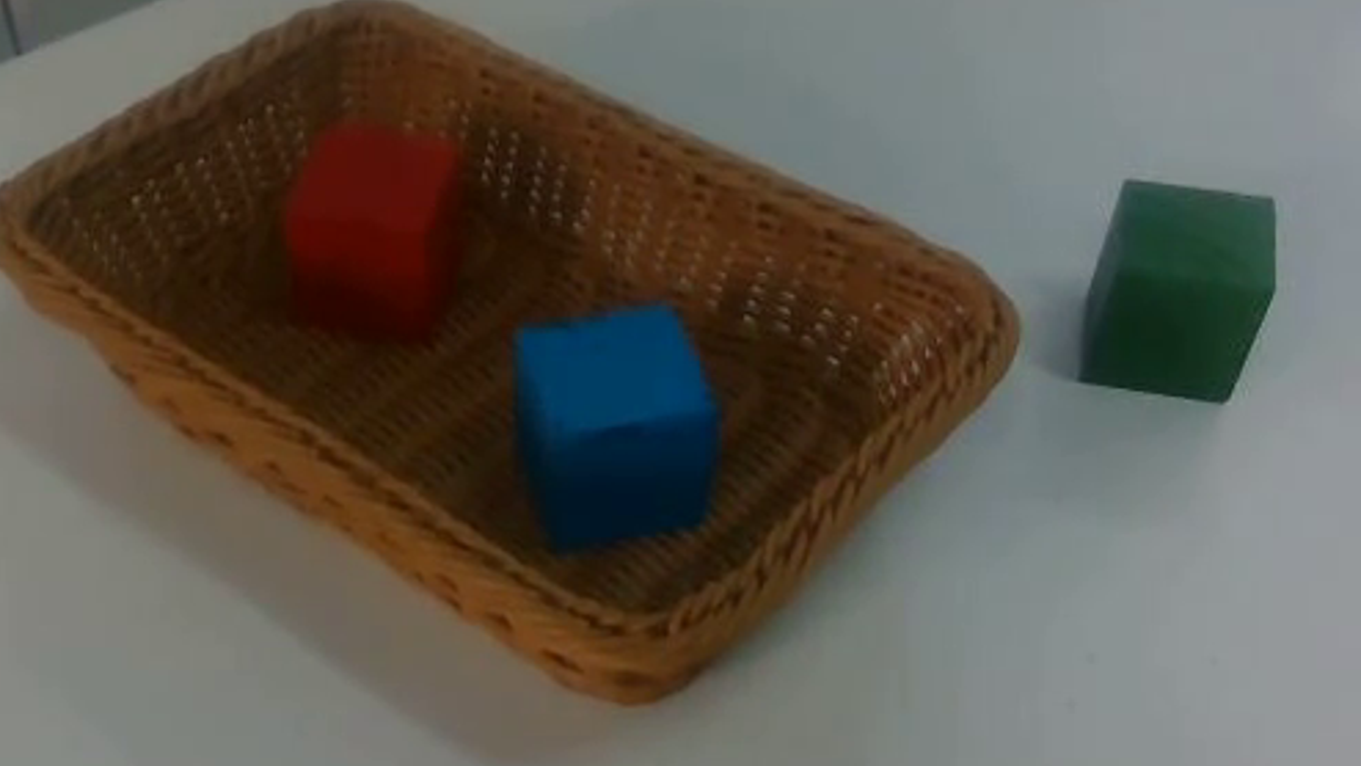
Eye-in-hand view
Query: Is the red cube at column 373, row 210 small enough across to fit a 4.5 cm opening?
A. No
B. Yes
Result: A
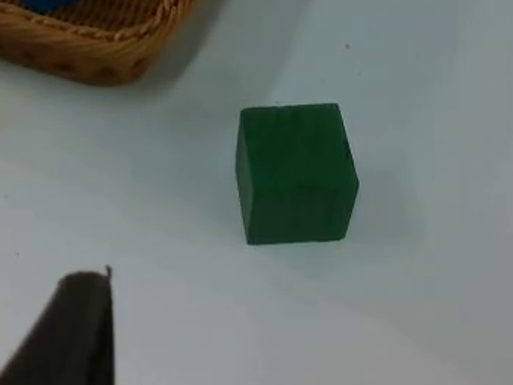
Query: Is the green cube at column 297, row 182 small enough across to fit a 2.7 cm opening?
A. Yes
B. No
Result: B
